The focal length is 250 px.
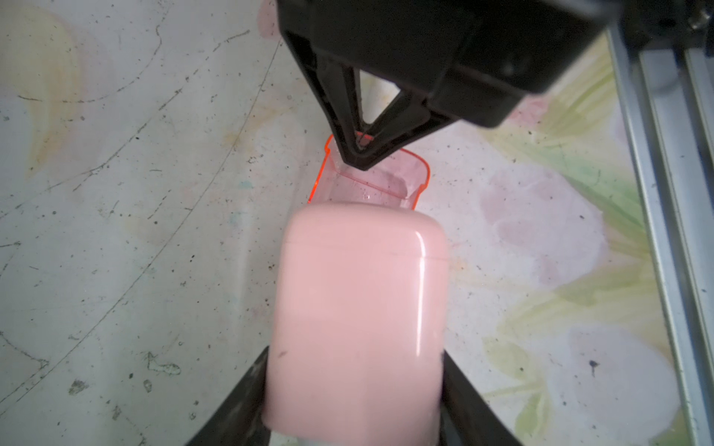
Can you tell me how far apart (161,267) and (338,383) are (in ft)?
0.46

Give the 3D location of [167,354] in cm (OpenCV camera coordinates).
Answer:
(-10.7, 7.5, 14.5)

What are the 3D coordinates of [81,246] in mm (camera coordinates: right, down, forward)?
(-169, 18, 156)

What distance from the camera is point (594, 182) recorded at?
158mm

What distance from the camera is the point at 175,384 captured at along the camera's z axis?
14.2cm

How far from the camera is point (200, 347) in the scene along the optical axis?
0.476 ft

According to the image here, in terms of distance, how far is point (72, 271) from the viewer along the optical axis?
154 mm

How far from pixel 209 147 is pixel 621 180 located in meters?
0.27

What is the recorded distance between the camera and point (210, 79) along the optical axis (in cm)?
17.3

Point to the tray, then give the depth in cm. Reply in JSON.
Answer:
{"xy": [371, 185], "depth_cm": 15.9}

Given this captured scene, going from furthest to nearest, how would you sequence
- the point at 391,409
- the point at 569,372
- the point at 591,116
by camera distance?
the point at 591,116, the point at 569,372, the point at 391,409

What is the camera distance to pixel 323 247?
0.07 metres

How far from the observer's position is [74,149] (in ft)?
0.55

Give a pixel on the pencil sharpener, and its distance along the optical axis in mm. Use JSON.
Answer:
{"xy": [359, 309], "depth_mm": 72}

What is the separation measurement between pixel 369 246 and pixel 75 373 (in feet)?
0.64

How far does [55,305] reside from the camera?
0.15 metres

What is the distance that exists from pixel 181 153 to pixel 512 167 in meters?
0.21

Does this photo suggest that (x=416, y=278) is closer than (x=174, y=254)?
Yes

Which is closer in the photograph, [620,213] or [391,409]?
[391,409]
